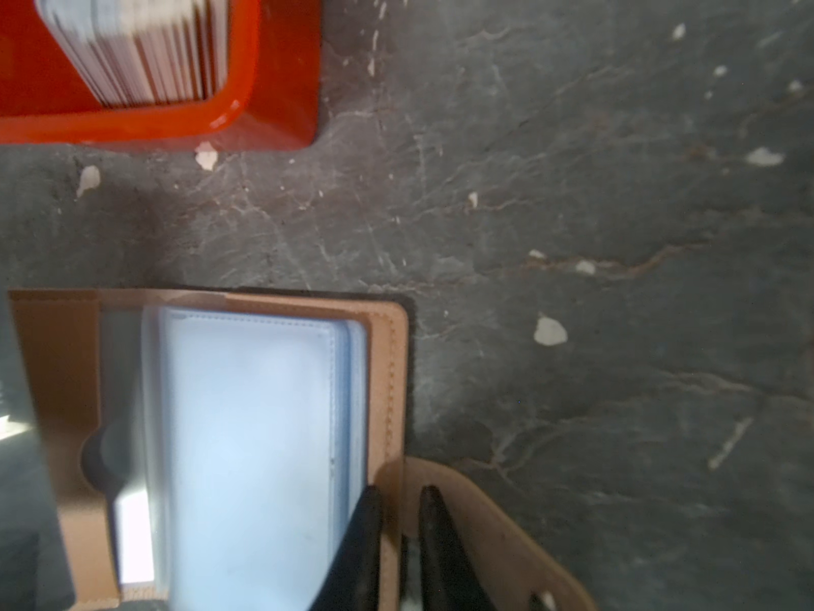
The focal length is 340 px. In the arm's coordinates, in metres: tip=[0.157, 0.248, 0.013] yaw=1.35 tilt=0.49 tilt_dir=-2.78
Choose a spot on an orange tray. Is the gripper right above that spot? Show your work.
Orange tray: at (11, 92)
Where the gripper would land: (399, 500)
Error right in the image ≈ -0.100 m
Error up in the image ≈ 0.105 m
Image right, in the arm's axes = (cos(yaw), sin(yaw)) = (cos(1.35), sin(1.35)) = (0.219, 0.976)
Image up, in the arm's axes = (-sin(yaw), cos(yaw)) = (-0.976, 0.219)
Move = error right × image right + error up × image up = -0.100 × (0.219, 0.976) + 0.105 × (-0.976, 0.219) = (-0.124, -0.075) m
New position = tip + move = (0.157, 0.248) + (-0.124, -0.075) = (0.033, 0.173) m
Length of the move = √((-0.124)² + (-0.075)²) = 0.145 m
Lined up (within 0.02 m)? 0.145 ≥ 0.02, so no
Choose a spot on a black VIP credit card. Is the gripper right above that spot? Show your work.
Black VIP credit card: at (1, 556)
Where the gripper would land: (399, 500)
Error right in the image ≈ -0.091 m
Error up in the image ≈ -0.005 m
Image right, in the arm's axes = (cos(yaw), sin(yaw)) = (cos(1.35), sin(1.35)) = (0.219, 0.976)
Image up, in the arm's axes = (-sin(yaw), cos(yaw)) = (-0.976, 0.219)
Move = error right × image right + error up × image up = -0.091 × (0.219, 0.976) + (-0.005) × (-0.976, 0.219) = (-0.015, -0.090) m
New position = tip + move = (0.157, 0.248) + (-0.015, -0.090) = (0.142, 0.158) m
Length of the move = √((-0.015)² + (-0.090)²) = 0.091 m
Lined up (within 0.02 m)? 0.091 ≥ 0.02, so no
